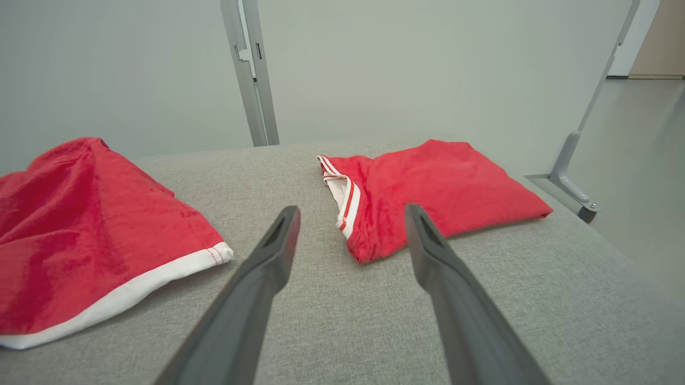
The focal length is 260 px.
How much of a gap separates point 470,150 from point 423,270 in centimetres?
33.7

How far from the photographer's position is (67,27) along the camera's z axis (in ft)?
1.759

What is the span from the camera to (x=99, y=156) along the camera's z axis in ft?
0.884

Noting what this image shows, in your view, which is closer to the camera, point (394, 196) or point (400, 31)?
point (394, 196)

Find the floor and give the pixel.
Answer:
[641,161]

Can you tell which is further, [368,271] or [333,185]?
[333,185]

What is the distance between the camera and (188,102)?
666 millimetres

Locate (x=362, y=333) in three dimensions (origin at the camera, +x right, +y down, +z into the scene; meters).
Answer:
(0.014, 0.101, 0.187)

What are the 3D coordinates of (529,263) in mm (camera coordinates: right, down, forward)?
(169, 64, 235)

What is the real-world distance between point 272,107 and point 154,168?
393 mm

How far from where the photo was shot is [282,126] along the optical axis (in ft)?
2.454

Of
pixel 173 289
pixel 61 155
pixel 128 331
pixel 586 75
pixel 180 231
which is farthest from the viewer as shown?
pixel 586 75

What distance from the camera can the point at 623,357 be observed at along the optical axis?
0.172m

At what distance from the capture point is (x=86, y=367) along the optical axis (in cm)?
16.4

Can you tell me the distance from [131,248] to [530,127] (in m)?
1.016

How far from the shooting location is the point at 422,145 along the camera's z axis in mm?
352

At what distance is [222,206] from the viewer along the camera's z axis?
0.297m

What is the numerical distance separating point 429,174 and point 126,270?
0.297 metres
